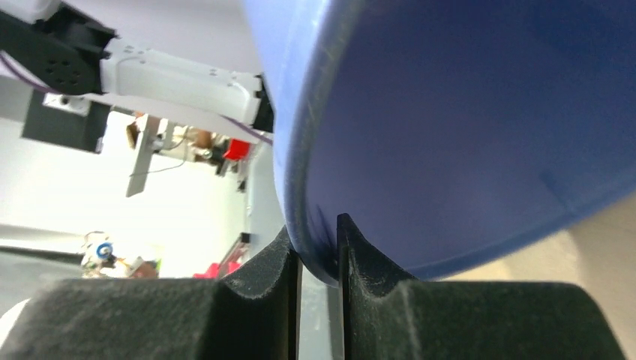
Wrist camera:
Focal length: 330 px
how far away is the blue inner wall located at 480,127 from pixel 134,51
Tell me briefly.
About 0.427 metres apart.
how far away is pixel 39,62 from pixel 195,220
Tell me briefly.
About 2.537 metres apart.
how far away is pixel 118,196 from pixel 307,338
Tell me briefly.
About 2.732 metres apart.
